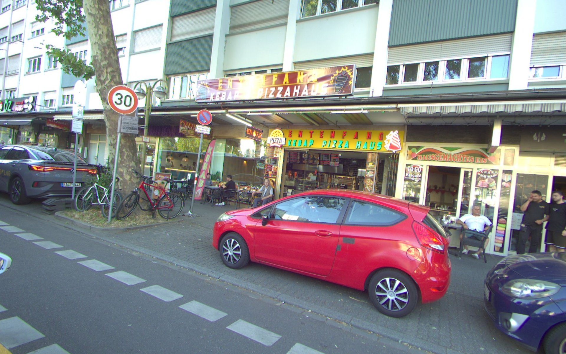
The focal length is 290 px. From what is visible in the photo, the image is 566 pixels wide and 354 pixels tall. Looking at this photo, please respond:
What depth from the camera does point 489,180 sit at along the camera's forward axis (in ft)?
26.0

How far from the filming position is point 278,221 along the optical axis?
174 inches

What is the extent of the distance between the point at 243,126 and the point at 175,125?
3.91 meters

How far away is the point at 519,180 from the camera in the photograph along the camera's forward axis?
8.15 metres

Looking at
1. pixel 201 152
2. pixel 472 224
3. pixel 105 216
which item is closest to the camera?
pixel 105 216

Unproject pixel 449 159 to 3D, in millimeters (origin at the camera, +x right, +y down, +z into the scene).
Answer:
(4769, -713, 8416)

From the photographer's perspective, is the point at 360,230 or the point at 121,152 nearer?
the point at 360,230

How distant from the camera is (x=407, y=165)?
351 inches

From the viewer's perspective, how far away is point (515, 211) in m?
8.15

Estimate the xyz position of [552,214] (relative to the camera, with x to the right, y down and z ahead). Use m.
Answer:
(6.36, 0.67, 6.91)

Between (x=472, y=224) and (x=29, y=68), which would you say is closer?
(x=472, y=224)

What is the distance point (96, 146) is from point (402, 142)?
58.8 feet

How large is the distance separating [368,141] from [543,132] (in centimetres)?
438

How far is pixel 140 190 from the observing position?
7.08m

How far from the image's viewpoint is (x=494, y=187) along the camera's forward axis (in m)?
7.86

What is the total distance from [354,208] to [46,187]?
27.0ft

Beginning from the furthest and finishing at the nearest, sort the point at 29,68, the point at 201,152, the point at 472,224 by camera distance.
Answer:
the point at 29,68, the point at 201,152, the point at 472,224

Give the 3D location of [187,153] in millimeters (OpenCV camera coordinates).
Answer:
(-7316, -2295, 21922)

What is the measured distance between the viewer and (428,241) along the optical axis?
3.58 metres

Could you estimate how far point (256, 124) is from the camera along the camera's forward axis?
38.4ft

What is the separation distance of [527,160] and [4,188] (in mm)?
14727

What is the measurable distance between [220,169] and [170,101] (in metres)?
4.24

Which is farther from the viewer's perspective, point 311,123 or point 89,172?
point 311,123
